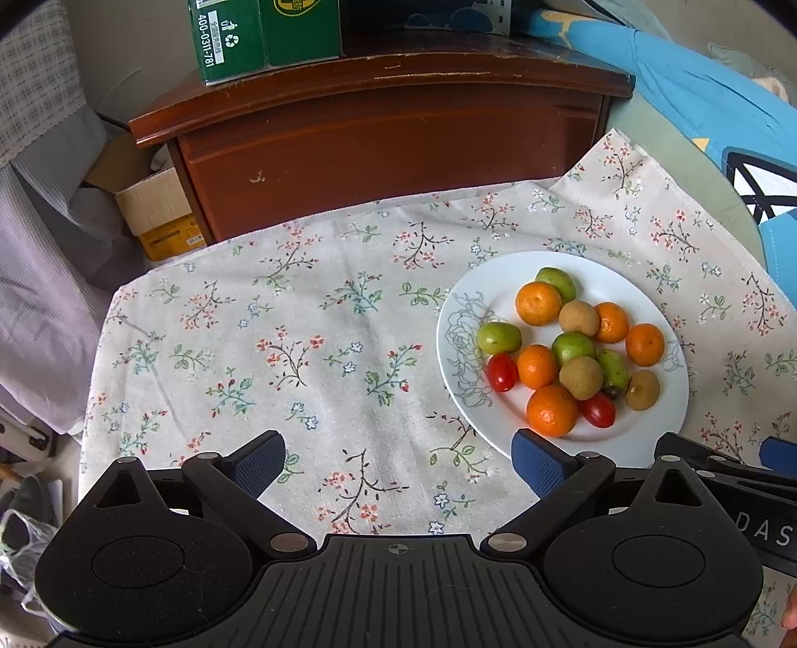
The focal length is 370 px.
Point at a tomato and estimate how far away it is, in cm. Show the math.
Position in the image: (502, 372)
Edge pixels: (494, 355), (509, 389)
Apparent span = sqrt((509 - 494)**2 + (389 - 355)**2) = 37 px
Real span ~ 2.5 cm
Depth = focal length * real span / apparent span = 370 * 2.5 / 37 = 25.0 cm
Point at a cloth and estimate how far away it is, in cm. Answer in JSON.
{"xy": [300, 329], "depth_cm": 28.6}
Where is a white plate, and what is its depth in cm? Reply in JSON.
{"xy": [482, 295], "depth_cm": 28.8}
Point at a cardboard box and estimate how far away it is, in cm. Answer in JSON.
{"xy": [156, 210], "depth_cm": 39.3}
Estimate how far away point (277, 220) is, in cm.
34.4
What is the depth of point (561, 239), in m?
0.347
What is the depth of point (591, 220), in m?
0.364
